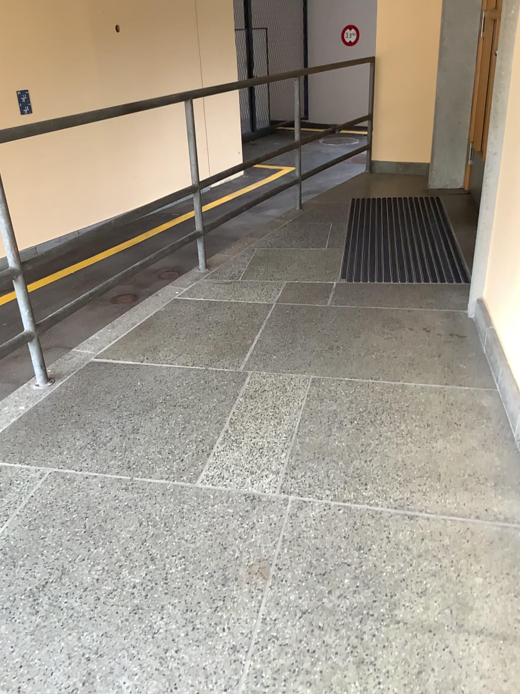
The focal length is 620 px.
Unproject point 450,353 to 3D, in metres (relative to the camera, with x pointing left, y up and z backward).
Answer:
(-0.76, -0.03, -2.46)

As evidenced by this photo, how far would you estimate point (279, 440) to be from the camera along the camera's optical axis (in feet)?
6.60

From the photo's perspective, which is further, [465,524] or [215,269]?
[215,269]

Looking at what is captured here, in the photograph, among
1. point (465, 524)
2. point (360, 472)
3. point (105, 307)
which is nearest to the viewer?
point (465, 524)

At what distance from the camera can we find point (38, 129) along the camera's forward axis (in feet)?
7.11

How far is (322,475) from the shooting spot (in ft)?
6.05

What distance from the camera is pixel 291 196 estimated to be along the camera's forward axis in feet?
14.9

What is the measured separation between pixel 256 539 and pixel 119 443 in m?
0.64

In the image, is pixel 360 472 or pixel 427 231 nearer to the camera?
pixel 360 472

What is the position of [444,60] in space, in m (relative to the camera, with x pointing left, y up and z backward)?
(-1.33, 2.06, -4.40)

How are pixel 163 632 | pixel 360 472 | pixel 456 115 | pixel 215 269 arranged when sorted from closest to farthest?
1. pixel 163 632
2. pixel 360 472
3. pixel 215 269
4. pixel 456 115

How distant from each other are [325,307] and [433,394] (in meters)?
0.88

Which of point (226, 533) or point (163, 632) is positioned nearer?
point (163, 632)

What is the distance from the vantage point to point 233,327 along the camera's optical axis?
2790 mm

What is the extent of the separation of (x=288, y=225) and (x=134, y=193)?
1.55 m

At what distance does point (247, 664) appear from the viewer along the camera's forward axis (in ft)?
4.31

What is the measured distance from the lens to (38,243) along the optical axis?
229 cm

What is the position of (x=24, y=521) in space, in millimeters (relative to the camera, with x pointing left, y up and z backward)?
(656, -486, -1715)

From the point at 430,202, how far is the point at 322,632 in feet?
12.4

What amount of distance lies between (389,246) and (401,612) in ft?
8.60

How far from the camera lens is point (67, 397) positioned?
230cm

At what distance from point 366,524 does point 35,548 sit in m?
0.87

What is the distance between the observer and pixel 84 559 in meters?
1.58
